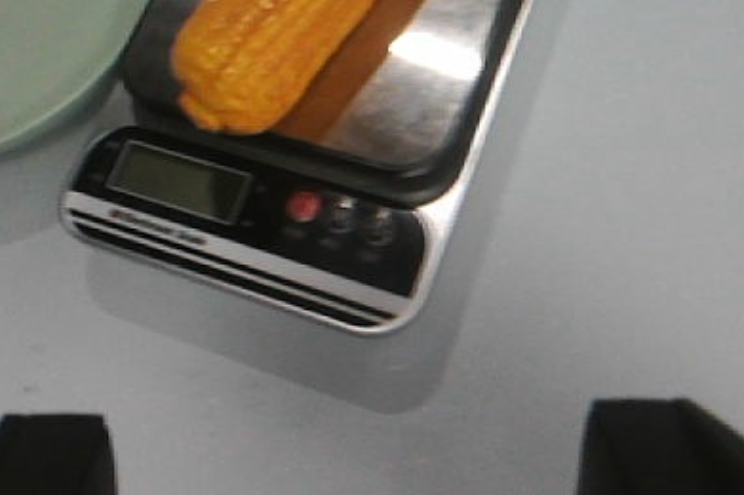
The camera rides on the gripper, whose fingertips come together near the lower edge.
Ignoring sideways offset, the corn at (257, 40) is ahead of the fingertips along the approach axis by 0.212 metres.
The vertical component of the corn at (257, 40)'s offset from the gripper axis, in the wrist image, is 0.018 metres up.
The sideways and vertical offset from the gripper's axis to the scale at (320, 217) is 0.006 metres to the left and 0.046 metres down.
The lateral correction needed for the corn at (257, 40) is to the left.
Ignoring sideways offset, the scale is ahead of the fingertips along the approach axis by 0.216 metres.
